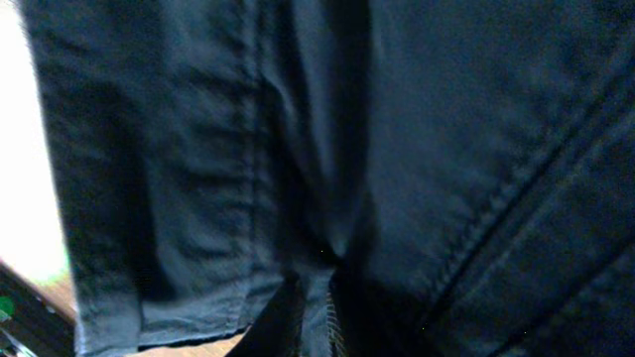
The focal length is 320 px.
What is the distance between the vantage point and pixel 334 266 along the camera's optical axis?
0.332 ft

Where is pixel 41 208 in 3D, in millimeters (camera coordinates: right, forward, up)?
(-161, 188, -19)

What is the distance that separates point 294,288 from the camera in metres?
0.085

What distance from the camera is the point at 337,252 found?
0.330 ft

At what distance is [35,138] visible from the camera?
15.3 cm

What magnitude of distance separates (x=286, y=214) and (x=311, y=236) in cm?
1.0

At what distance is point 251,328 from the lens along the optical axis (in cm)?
6.4

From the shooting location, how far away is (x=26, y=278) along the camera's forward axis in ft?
0.866

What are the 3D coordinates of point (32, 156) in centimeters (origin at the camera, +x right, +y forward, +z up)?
(-14.4, 16.2, 1.1)

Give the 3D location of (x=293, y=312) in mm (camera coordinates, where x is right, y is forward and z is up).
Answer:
(-5, 75, -32)

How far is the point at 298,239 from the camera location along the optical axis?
0.101 m

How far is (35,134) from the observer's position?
15.1 centimetres

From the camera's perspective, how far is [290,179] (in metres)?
0.099
